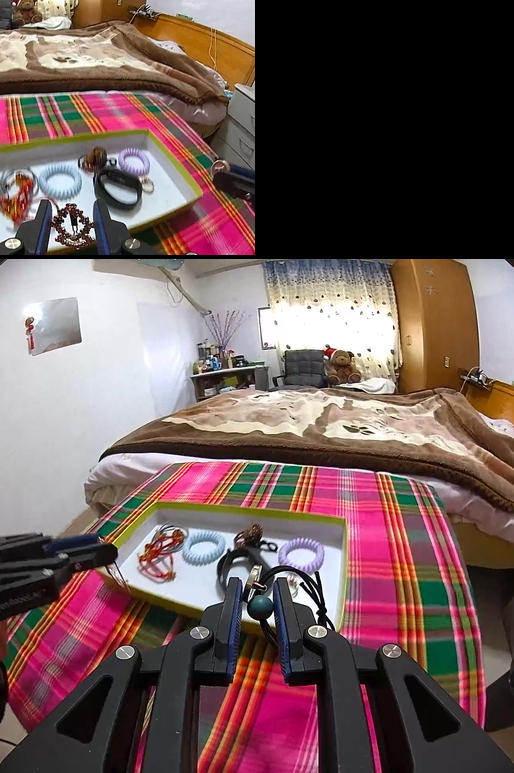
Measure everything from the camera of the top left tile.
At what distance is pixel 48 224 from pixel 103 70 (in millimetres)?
771

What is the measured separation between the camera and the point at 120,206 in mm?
227

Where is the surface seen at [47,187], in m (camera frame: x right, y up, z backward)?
(-0.094, -0.072, -0.220)

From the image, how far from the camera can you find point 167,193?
28.0 centimetres

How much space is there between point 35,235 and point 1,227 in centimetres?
13.7

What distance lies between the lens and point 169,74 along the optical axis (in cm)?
103.5

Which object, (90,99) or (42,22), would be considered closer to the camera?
(90,99)

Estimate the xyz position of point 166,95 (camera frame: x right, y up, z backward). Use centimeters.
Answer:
(15.5, 12.2, -76.4)

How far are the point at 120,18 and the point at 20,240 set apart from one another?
224.4cm

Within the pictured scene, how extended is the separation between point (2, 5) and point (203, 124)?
93.83 inches

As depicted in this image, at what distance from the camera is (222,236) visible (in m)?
0.241

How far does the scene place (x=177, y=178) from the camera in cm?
29.6

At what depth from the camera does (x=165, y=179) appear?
0.995 ft

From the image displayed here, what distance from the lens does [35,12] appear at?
2.007 m

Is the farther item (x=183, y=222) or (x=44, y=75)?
(x=44, y=75)

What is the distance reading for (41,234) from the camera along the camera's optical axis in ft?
0.249

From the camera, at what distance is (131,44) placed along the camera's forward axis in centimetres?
149.8

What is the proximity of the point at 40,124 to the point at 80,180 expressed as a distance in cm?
14.9

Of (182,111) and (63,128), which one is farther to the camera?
(182,111)

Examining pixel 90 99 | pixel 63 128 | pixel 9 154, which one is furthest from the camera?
pixel 90 99

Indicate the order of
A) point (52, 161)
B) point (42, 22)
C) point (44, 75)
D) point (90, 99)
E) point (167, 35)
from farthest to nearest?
point (42, 22), point (167, 35), point (44, 75), point (90, 99), point (52, 161)

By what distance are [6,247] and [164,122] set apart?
1.396 feet

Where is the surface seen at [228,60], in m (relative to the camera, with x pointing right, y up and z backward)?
(0.756, 0.488, -1.268)
